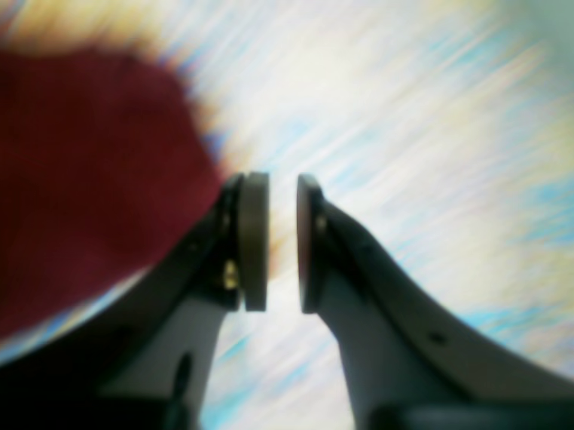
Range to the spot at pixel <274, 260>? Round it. 25 cm
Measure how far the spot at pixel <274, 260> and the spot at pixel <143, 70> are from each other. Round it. 17 cm
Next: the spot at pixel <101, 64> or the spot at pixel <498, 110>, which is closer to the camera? The spot at pixel <101, 64>
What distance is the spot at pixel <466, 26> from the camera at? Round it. 40 cm
